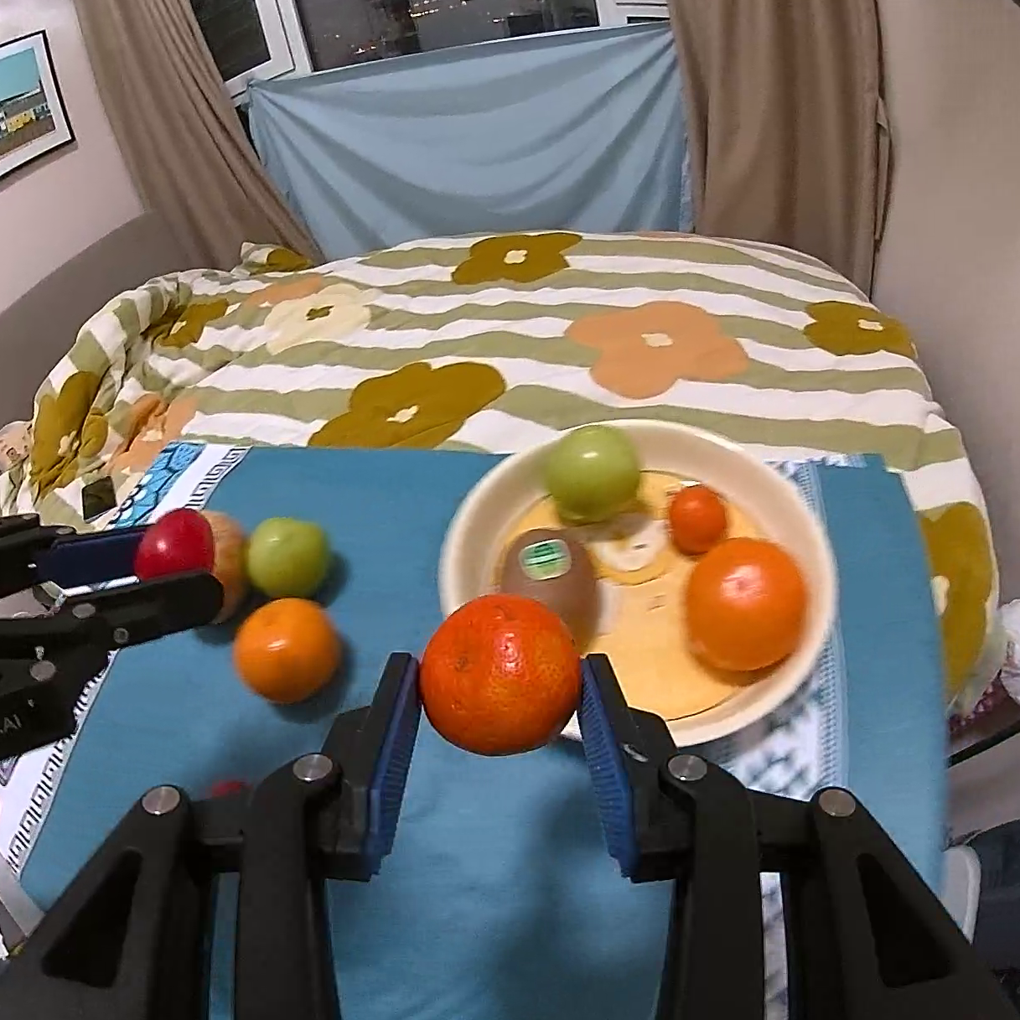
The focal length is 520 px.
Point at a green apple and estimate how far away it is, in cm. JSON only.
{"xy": [287, 556], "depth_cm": 27.6}
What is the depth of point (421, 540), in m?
0.322
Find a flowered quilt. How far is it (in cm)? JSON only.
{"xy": [536, 346], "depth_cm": 76.9}
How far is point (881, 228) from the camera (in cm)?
81.1
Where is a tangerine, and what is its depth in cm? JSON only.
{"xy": [500, 675], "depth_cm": 10.3}
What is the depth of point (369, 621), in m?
0.289
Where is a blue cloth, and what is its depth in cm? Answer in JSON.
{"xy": [494, 891], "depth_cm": 18.7}
